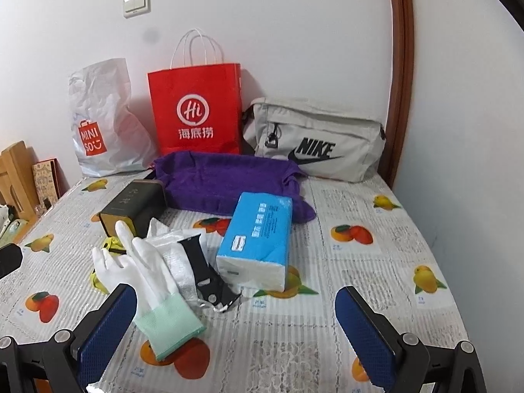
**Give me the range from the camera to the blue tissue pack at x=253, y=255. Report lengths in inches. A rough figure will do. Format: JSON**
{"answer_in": 11}

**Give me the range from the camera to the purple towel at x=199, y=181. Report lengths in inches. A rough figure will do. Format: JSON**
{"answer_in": 22}

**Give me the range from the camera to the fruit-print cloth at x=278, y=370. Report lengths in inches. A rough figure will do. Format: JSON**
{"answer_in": 9}

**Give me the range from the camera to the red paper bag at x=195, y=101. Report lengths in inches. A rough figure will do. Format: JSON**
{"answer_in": 22}

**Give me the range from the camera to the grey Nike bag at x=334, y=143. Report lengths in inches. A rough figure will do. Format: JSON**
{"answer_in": 20}

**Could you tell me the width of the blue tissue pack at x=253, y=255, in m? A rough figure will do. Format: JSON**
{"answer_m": 0.09}

